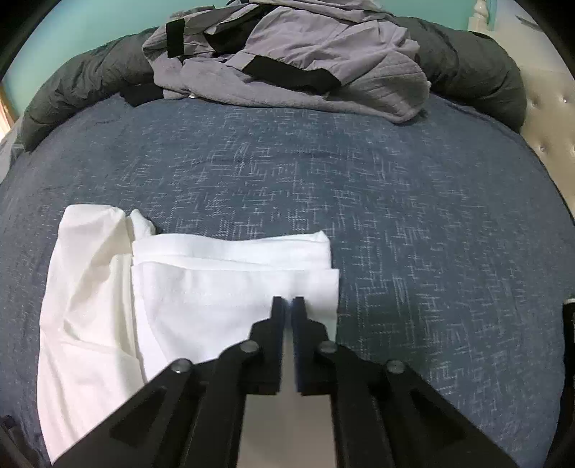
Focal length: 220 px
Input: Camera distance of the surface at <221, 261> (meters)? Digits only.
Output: 0.13
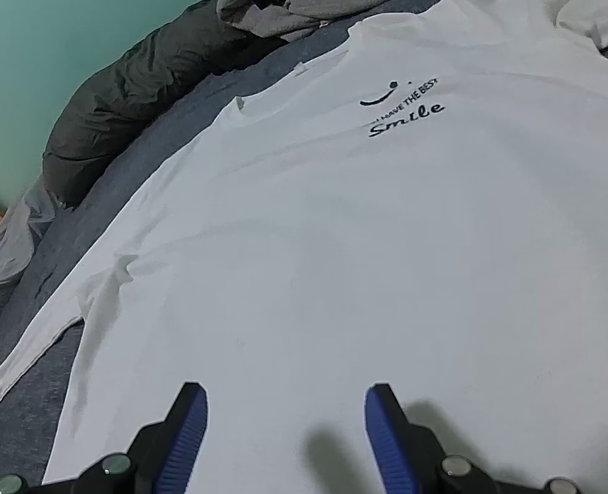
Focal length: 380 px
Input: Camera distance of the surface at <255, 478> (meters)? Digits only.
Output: 0.13
